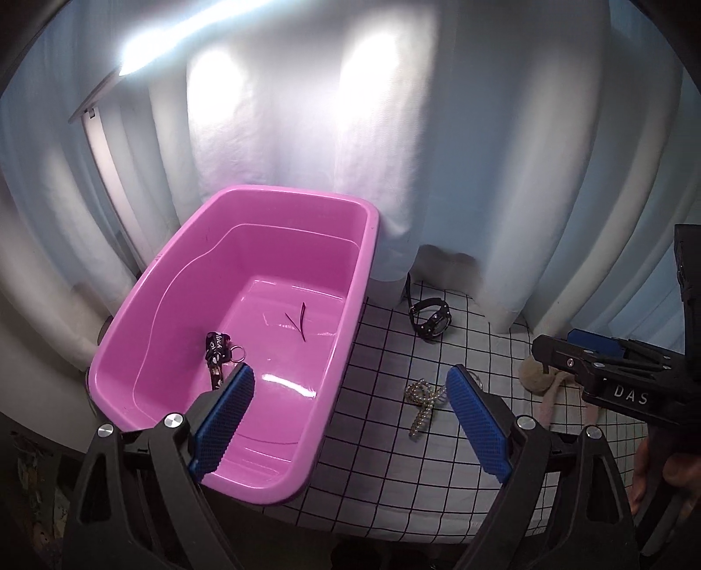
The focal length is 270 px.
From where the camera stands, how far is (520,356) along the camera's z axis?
417mm

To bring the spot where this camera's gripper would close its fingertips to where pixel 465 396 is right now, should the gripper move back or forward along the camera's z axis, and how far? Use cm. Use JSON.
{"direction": "back", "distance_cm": 3.7}

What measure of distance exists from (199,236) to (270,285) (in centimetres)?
18.1

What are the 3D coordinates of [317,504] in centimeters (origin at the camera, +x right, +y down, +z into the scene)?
(-4.6, 27.2, 26.7)

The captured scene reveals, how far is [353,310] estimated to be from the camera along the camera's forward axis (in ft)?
0.774

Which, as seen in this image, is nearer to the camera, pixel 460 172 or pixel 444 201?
pixel 460 172

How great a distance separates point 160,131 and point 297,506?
0.591m

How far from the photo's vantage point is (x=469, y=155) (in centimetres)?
31.3

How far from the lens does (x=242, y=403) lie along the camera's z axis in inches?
3.76

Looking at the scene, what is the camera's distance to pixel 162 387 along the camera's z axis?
276 mm

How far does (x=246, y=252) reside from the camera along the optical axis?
44.0cm

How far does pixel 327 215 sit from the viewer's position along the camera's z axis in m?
0.366

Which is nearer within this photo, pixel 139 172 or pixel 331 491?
pixel 331 491

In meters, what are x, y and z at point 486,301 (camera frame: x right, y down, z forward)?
(0.239, 0.012, 0.437)

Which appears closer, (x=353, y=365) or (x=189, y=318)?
(x=189, y=318)

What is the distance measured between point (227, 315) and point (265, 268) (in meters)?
0.109

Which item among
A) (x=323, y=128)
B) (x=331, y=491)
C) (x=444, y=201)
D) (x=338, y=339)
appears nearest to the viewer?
(x=338, y=339)

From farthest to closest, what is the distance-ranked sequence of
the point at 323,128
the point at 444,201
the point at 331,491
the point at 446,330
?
the point at 446,330
the point at 444,201
the point at 323,128
the point at 331,491

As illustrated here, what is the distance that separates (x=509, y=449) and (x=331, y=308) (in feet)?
1.335

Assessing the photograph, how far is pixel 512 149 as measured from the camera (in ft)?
0.883

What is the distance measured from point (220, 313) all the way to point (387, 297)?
0.928ft

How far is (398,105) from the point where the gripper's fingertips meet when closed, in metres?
0.245

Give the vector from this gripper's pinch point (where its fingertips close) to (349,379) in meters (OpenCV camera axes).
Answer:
(-0.005, 0.091, 0.256)

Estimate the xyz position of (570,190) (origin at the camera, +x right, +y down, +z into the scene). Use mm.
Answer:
(250, -119, 215)

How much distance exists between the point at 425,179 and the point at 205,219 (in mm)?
299

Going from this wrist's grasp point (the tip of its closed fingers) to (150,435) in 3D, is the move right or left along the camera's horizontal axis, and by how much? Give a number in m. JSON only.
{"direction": "left", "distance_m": 0.062}

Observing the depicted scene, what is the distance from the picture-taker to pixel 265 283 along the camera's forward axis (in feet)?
1.591
